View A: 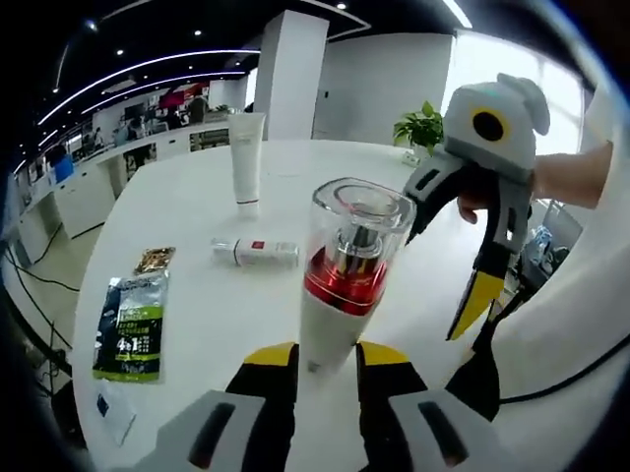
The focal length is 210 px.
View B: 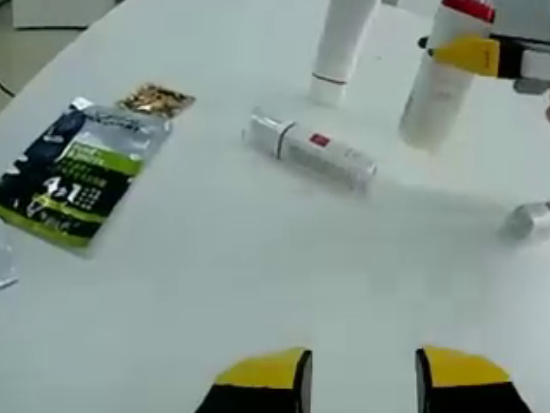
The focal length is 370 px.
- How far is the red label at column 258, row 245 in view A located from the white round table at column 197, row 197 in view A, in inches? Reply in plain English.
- The distance from the red label at column 258, row 245 in view A to the white round table at column 197, row 197 in view A is 11.1 inches.
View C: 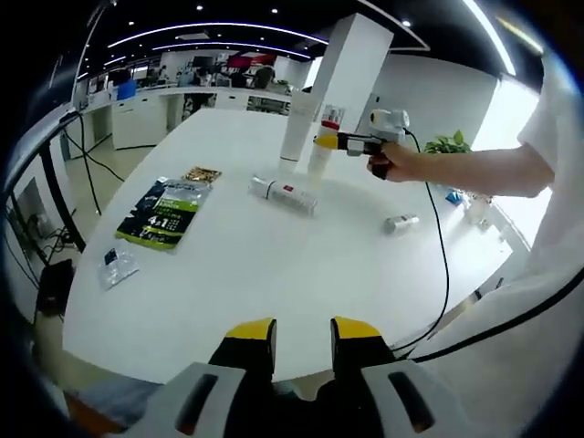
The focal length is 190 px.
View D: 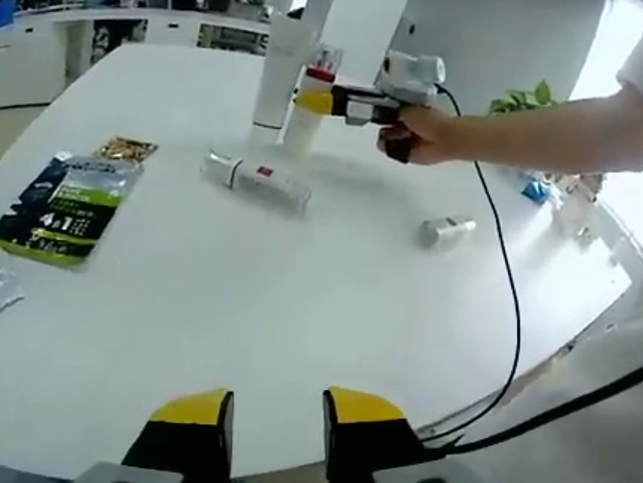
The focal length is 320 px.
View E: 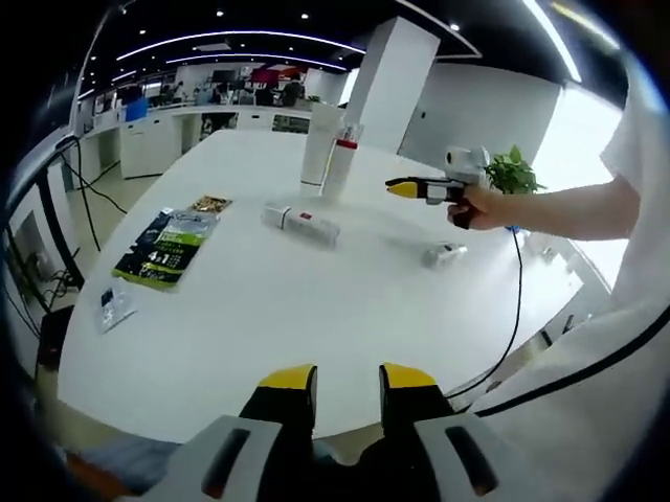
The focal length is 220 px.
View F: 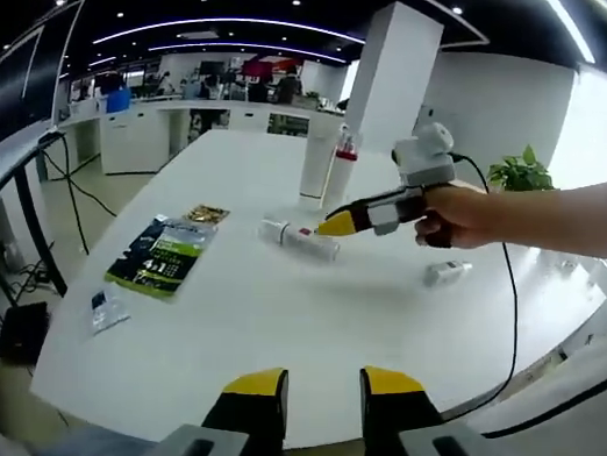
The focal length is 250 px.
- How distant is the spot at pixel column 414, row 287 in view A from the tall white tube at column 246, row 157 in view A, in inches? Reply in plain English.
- The segment joining the tall white tube at column 246, row 157 in view A and the spot at pixel column 414, row 287 in view A has a length of 12.8 inches.
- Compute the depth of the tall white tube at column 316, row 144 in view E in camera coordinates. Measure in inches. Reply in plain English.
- The camera is separated from the tall white tube at column 316, row 144 in view E by 13.9 inches.
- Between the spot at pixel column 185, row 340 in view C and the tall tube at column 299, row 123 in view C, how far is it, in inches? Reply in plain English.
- Straight-line distance, the tall tube at column 299, row 123 in view C to the spot at pixel column 185, row 340 in view C: 16.0 inches.
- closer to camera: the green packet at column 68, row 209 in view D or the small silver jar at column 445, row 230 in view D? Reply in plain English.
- In the depth comparison of the green packet at column 68, row 209 in view D and the small silver jar at column 445, row 230 in view D, the closer one is the green packet.
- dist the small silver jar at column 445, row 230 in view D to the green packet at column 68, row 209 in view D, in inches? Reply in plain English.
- In the real scene, the small silver jar at column 445, row 230 in view D and the green packet at column 68, row 209 in view D are separated by 16.4 inches, point to point.
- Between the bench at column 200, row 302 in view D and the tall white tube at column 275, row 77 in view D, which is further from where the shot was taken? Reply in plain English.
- Of the tall white tube at column 275, row 77 in view D and the bench at column 200, row 302 in view D, the one with the larger depth is the tall white tube.
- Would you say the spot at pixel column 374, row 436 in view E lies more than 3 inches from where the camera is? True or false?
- True.
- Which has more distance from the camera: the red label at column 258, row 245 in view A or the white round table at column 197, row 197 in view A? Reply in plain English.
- Comparing the white round table at column 197, row 197 in view A with the red label at column 258, row 245 in view A, the object at greater depth is the white round table.
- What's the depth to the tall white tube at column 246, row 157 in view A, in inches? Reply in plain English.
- From the lens, the tall white tube at column 246, row 157 in view A is about 11.7 inches away.
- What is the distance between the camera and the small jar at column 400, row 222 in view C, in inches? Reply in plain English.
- The small jar at column 400, row 222 in view C has a depth from the camera of 13.7 inches.
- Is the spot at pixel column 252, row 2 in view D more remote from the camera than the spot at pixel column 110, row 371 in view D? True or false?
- True.
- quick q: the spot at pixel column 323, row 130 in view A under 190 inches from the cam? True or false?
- True.
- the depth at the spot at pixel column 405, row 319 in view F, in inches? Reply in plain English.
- From where the picture was taken, the spot at pixel column 405, row 319 in view F is about 10.8 inches away.
